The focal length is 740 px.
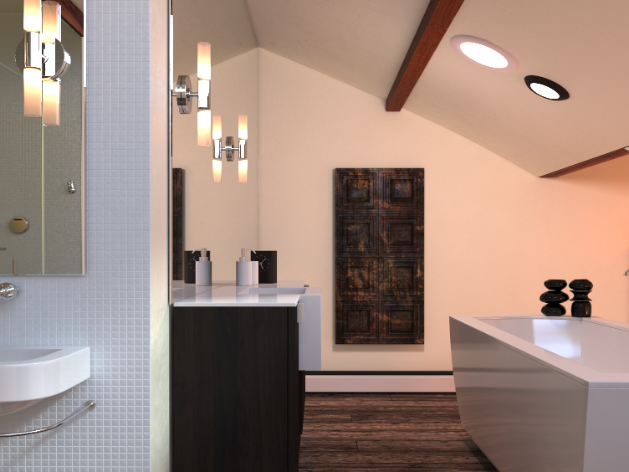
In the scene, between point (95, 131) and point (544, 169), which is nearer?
point (95, 131)

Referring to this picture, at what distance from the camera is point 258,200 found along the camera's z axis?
544 centimetres

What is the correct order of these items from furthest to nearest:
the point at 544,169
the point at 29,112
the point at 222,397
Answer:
the point at 544,169 > the point at 222,397 > the point at 29,112

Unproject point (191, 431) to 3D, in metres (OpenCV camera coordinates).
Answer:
(-0.37, 0.59, 2.21)

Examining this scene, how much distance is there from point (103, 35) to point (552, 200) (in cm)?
415

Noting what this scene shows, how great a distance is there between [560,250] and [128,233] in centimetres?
415

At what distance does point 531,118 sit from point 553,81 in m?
0.70

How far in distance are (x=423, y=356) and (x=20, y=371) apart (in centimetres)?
409

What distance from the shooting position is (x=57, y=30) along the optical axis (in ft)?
6.48

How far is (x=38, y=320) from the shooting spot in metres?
1.96

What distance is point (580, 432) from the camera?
2034 millimetres

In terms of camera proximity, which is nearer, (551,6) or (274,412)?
(274,412)

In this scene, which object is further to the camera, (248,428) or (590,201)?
(590,201)

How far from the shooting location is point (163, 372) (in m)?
2.13

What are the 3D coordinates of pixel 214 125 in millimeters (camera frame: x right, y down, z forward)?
(-418, -462, 3114)

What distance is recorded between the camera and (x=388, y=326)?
5.36 m

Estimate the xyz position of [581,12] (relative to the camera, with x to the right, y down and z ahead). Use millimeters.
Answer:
(1005, -837, 2815)

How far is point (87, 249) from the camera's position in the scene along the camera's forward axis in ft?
6.43

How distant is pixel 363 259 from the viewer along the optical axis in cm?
536

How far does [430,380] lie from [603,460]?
3.18 m

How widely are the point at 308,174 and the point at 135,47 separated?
3.48m

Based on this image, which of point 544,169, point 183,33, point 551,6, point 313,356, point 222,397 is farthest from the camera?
point 544,169

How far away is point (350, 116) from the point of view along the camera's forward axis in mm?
5468
